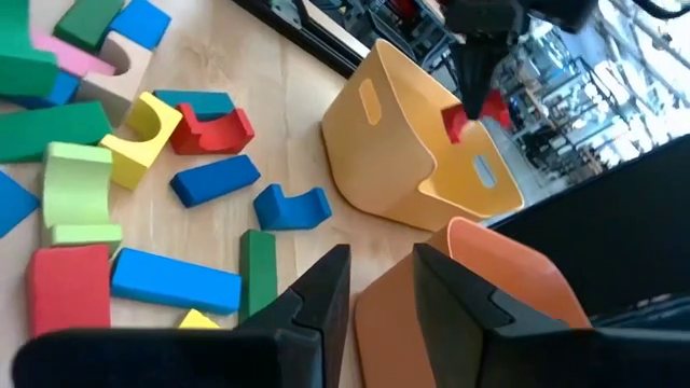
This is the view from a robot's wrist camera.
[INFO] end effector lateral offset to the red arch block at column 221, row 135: Left 4.7 in.
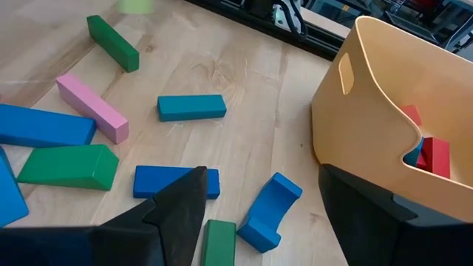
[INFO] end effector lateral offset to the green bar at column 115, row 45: Left 5.7 in.
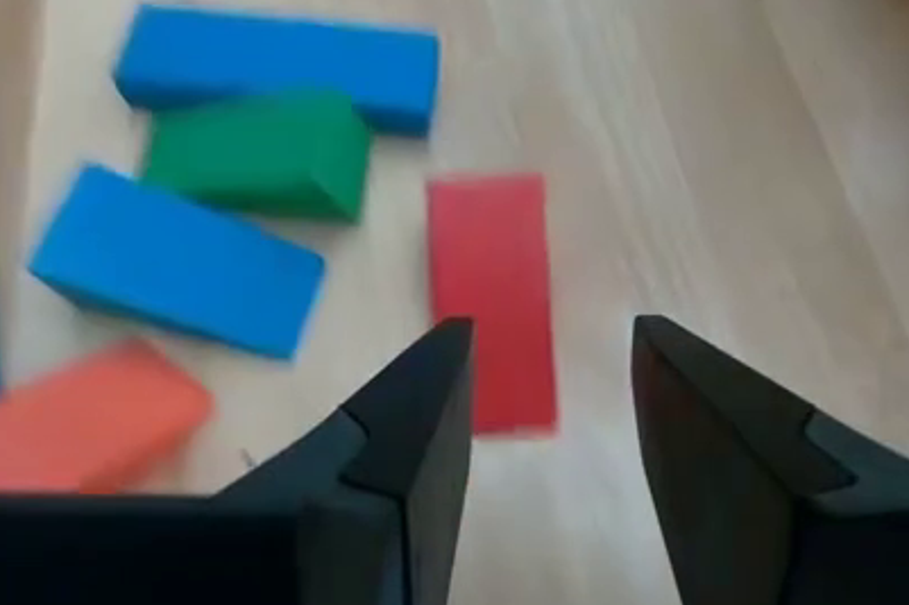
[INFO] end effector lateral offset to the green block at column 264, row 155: Left 2.7 in.
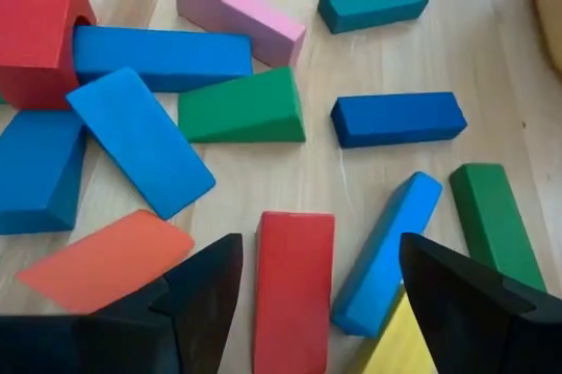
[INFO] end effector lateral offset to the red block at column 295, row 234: Left 0.3 in.
